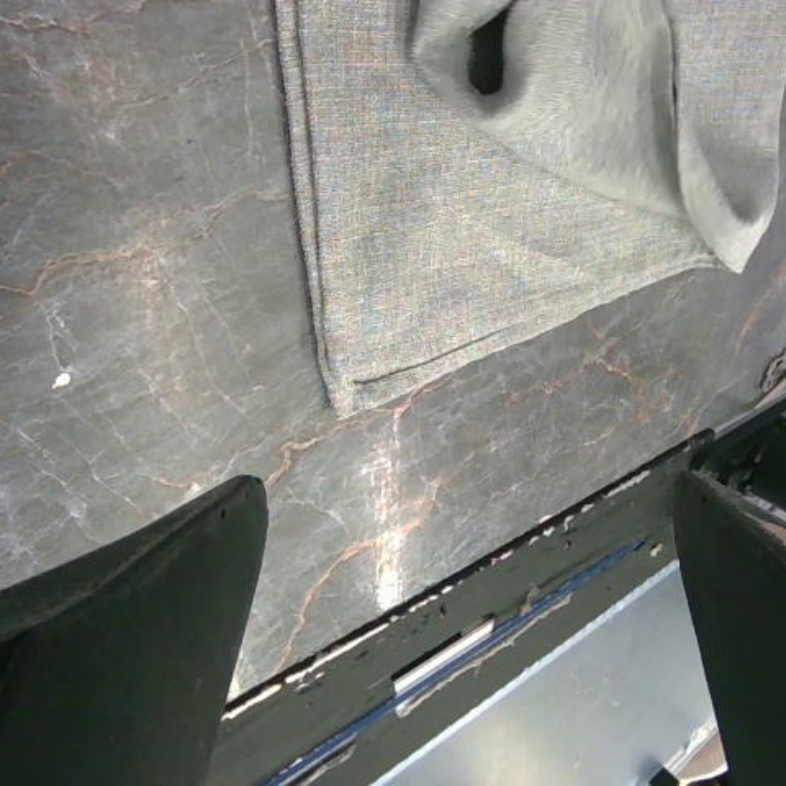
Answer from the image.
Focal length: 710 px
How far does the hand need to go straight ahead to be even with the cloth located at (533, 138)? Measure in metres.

Along the tool axis, the cloth located at (533, 138) sits beyond the tool tip by 0.137 m.

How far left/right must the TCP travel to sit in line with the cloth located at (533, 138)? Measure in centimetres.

The lateral move that lines the hand up with the cloth located at (533, 138) is 2.2 cm right.

